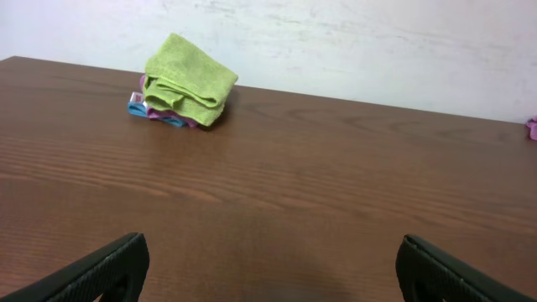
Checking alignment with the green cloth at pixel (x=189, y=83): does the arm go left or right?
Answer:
Left
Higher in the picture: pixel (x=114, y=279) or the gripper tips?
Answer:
The gripper tips
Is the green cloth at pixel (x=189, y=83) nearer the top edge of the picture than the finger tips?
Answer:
Yes
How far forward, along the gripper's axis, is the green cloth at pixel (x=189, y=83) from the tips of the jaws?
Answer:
0.338 metres
